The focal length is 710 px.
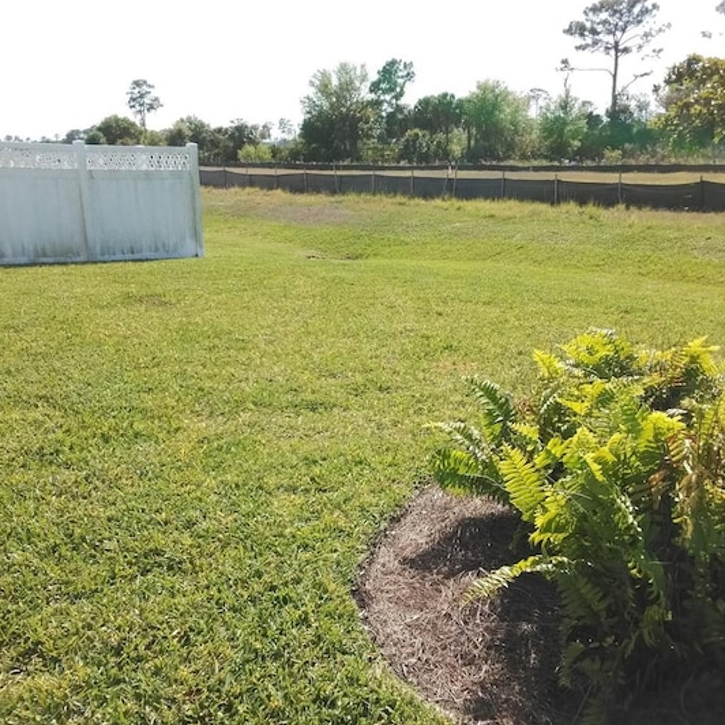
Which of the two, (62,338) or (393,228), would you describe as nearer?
(62,338)

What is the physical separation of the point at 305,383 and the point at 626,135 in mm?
29830

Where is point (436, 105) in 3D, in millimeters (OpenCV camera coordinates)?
(5634, -19384, 54446)

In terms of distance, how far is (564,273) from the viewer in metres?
12.1

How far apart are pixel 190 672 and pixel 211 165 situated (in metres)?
44.3

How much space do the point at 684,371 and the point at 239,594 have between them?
212 centimetres

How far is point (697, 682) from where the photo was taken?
1.99 meters

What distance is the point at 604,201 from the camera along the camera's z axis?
67.3 ft

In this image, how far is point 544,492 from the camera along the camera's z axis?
230 cm

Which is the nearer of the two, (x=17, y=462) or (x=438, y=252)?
(x=17, y=462)

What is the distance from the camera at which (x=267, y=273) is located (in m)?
10.8

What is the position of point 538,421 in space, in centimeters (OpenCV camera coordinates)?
(74, 25, 297)

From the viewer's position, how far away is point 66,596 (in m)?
2.64

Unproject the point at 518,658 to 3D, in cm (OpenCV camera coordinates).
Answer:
(51, 97, 228)

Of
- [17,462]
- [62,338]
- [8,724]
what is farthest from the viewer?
[62,338]

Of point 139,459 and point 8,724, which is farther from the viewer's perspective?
point 139,459

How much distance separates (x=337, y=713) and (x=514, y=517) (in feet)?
4.28

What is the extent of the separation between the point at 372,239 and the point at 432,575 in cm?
1464

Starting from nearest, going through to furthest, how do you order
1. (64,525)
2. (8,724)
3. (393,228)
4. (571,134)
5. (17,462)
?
(8,724) < (64,525) < (17,462) < (393,228) < (571,134)

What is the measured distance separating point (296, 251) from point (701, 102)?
511 inches

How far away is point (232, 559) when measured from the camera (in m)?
2.90

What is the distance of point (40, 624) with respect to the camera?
2.47m

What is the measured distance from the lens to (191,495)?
136 inches
